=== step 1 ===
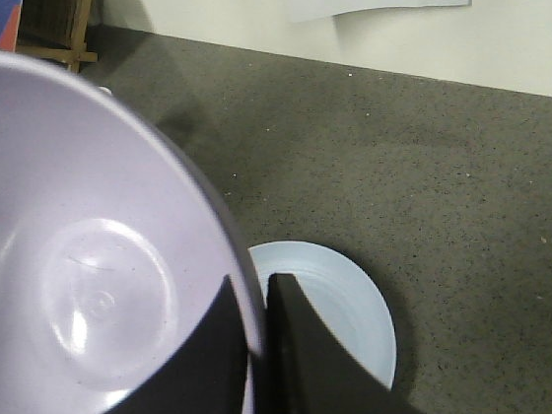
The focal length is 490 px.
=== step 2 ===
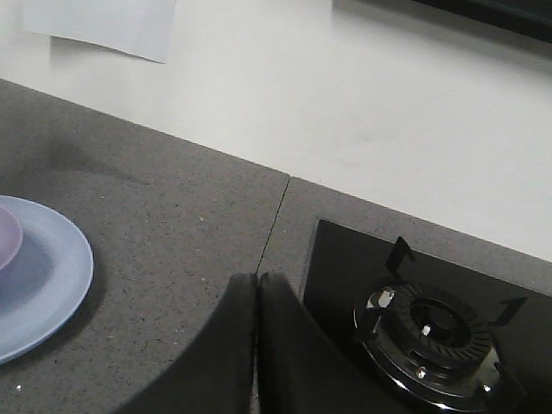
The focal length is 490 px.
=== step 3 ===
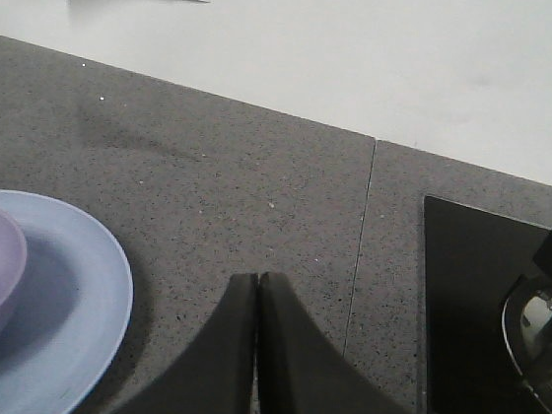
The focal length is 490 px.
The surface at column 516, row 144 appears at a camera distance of 56.7 centimeters.
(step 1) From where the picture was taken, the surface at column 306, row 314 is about 9.5 centimeters away.
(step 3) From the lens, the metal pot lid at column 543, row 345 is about 36.9 centimeters away.
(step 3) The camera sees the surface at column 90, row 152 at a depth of 48.2 centimeters.
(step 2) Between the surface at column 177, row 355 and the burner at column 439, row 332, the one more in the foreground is the surface at column 177, row 355.
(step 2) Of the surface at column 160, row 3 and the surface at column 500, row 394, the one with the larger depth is the surface at column 160, row 3.
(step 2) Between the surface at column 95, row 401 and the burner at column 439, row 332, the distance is 33.8 centimeters.
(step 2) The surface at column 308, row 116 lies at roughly 71.6 centimeters from the camera.
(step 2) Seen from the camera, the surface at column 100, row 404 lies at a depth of 39.2 centimeters.
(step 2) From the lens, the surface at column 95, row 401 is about 39.2 centimeters away.
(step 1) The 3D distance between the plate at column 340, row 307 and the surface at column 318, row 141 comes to 23.8 centimeters.
